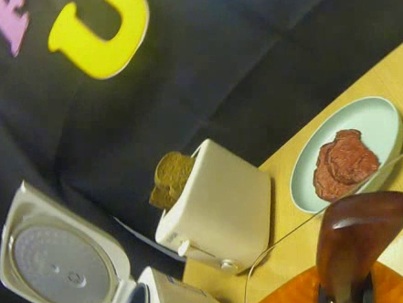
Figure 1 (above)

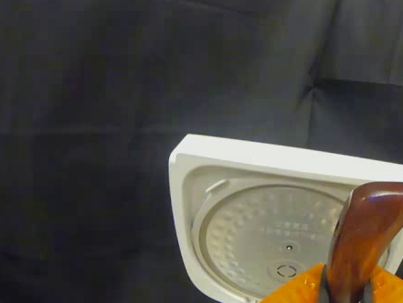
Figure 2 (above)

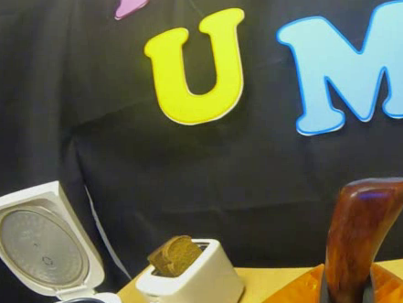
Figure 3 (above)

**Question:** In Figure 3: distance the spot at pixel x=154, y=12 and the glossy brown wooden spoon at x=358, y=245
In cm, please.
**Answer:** 103.5

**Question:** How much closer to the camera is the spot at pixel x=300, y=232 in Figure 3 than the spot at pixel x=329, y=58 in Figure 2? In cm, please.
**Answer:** 17.5

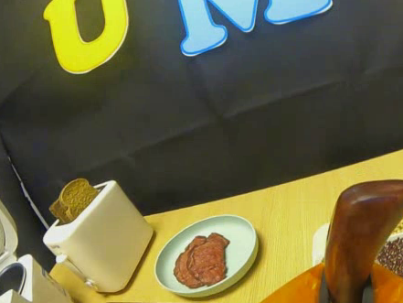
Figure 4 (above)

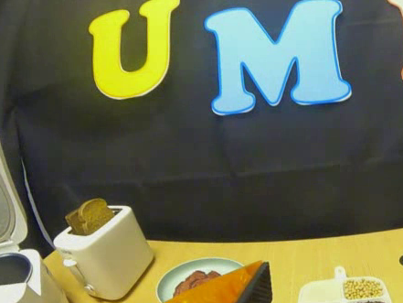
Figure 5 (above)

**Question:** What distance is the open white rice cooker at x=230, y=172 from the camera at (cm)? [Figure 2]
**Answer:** 28.6

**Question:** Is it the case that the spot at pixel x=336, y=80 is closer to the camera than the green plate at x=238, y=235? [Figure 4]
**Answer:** no

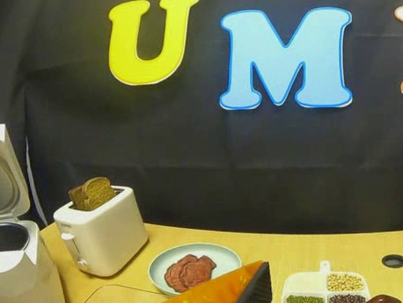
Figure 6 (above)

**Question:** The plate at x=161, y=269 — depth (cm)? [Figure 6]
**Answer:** 62.0

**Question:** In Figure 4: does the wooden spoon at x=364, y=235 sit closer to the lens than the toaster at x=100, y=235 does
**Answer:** yes

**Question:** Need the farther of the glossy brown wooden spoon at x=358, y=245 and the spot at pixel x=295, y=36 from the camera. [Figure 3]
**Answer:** spot at pixel x=295, y=36

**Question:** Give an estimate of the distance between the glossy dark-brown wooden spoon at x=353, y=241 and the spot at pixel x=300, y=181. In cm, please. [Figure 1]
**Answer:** 38.0

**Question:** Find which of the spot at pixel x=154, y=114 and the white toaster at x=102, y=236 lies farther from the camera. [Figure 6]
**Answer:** spot at pixel x=154, y=114

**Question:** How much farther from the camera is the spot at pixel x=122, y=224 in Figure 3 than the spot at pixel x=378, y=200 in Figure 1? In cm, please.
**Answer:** 105.9

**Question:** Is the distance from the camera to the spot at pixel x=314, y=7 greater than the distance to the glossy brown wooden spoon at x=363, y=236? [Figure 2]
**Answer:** yes

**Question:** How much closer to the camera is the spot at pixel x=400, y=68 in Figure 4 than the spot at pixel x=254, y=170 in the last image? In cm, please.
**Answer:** 32.5

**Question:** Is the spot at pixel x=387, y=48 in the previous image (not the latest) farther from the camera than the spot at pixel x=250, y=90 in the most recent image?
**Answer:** no

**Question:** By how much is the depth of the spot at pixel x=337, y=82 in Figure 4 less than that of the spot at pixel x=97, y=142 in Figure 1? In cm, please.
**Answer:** 39.3

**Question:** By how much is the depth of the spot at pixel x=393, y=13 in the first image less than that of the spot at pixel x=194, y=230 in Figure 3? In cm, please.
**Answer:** 46.0

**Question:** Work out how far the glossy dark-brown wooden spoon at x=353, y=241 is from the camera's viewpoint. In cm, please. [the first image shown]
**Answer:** 8.2

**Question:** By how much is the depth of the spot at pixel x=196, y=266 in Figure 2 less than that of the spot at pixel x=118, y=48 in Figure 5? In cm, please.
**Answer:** 52.2

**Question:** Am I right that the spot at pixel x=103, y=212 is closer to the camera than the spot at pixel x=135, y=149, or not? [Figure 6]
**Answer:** yes

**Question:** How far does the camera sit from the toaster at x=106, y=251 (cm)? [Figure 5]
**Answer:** 56.6

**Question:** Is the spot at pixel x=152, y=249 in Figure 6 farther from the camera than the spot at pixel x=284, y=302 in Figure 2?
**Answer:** yes

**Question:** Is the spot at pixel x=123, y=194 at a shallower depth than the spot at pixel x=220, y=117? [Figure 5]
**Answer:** no

